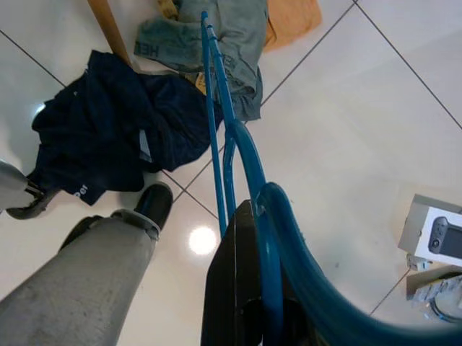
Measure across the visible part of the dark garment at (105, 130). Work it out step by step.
Real size ≈ 31.6 cm
Opposite edges: (37, 114), (201, 153)
Apparent size = √((201 − 37)² + (153 − 114)²) = 169 px
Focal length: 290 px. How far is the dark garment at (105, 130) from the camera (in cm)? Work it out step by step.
Distance = focal length × real size / apparent size = 290 × 31.6 / 169 = 54.2 cm
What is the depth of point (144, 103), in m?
0.551
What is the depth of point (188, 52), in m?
0.583
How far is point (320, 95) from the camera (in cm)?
66.9
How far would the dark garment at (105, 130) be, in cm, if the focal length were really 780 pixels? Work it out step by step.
Distance = focal length × real size / apparent size = 780 × 31.6 / 169 = 145.8 cm
